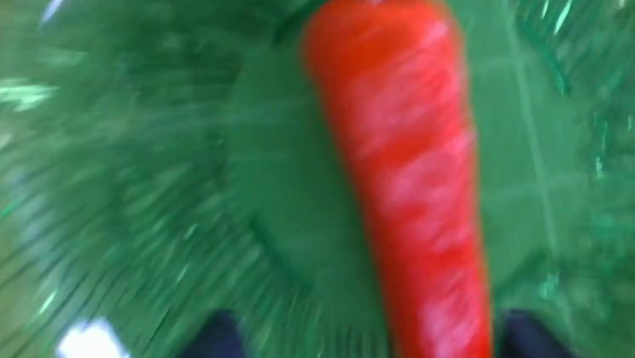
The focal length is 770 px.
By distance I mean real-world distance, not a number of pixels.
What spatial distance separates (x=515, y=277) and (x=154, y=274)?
105mm

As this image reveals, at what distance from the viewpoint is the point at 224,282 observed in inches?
8.32

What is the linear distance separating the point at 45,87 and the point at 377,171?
0.263ft

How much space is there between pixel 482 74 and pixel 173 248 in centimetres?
10.0

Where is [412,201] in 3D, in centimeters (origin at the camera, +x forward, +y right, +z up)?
(18.5, 2.3, -0.5)

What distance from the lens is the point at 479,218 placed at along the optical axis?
0.224 m

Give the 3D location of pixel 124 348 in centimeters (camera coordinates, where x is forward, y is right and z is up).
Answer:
(20.0, -4.9, -4.3)

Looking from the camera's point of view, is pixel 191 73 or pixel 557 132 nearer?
pixel 191 73

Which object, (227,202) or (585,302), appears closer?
(227,202)

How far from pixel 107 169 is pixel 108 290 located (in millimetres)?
31

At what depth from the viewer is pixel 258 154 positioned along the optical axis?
0.210 metres

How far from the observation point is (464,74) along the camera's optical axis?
0.221 meters

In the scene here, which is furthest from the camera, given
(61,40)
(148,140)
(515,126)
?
(515,126)

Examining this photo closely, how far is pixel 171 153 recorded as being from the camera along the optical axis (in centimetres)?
20.5

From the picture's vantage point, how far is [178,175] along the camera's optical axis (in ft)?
0.677

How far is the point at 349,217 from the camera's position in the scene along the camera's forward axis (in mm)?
215

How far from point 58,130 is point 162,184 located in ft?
0.098

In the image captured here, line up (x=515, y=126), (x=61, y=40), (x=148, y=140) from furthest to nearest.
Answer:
(x=515, y=126)
(x=148, y=140)
(x=61, y=40)

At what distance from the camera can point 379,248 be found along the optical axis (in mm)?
193

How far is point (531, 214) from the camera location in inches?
8.98

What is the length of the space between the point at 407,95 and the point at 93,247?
0.088m

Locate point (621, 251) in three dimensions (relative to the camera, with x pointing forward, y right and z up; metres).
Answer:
(0.233, 0.093, -0.022)
